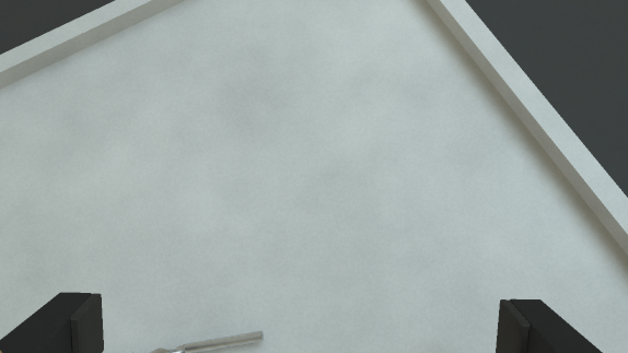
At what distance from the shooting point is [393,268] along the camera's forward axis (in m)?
0.190

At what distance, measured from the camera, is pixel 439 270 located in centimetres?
18.8

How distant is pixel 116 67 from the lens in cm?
22.6

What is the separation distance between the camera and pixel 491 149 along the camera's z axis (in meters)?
0.203

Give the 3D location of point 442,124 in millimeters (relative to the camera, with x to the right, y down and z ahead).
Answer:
(46, -19, 207)

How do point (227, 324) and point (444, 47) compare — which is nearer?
point (227, 324)

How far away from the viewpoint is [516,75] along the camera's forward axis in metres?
0.203

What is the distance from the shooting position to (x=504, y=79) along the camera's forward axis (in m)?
0.203

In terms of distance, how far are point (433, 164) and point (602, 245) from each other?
60mm

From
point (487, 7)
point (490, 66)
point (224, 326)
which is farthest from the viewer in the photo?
point (487, 7)

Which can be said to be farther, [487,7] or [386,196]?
[487,7]

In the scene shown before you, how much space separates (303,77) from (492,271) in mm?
97

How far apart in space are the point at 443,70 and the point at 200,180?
9.8cm

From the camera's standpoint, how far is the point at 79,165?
0.212m

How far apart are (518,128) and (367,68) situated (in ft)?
0.193

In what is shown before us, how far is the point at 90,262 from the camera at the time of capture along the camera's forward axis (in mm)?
198

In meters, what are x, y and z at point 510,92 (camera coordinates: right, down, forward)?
(0.069, -0.030, 0.203)
